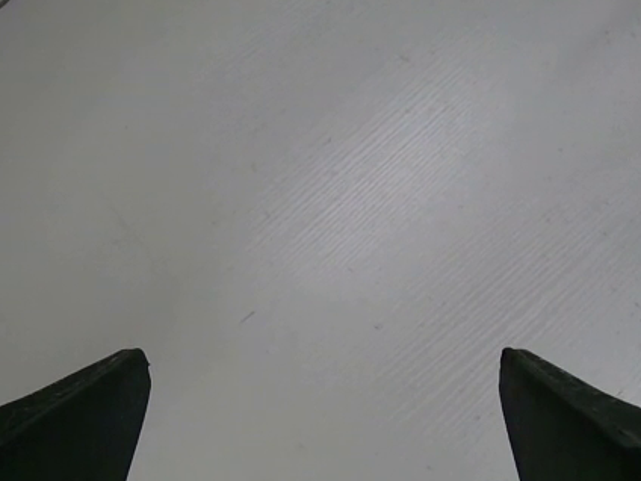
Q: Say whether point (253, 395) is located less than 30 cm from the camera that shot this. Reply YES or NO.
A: NO
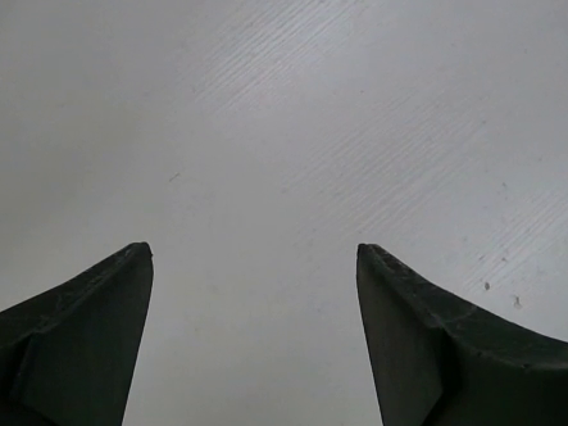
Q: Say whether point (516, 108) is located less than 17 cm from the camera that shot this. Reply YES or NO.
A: NO
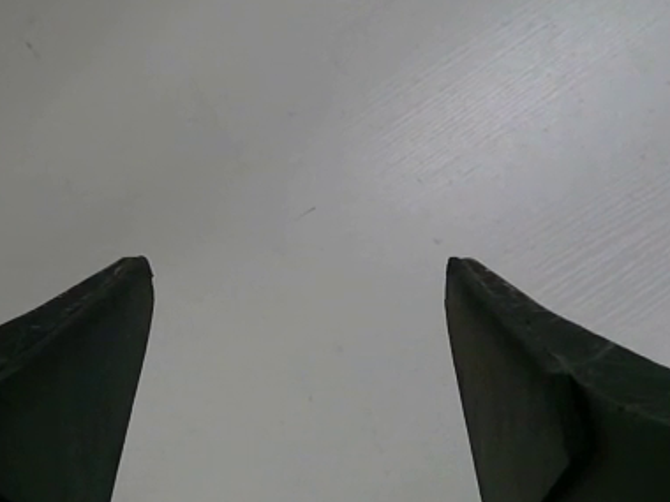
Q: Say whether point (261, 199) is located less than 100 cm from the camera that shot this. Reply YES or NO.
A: YES
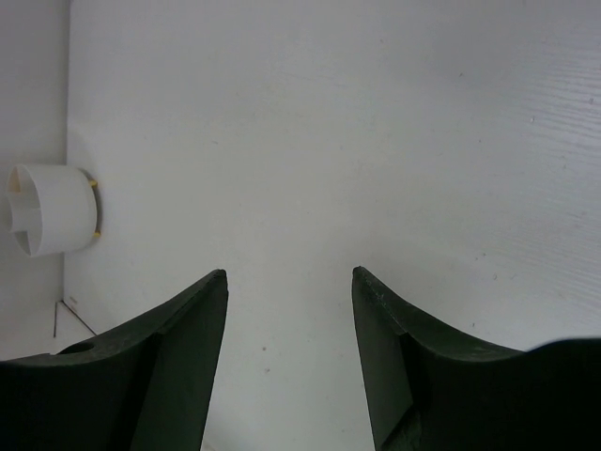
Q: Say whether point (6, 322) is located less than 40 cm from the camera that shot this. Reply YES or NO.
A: NO
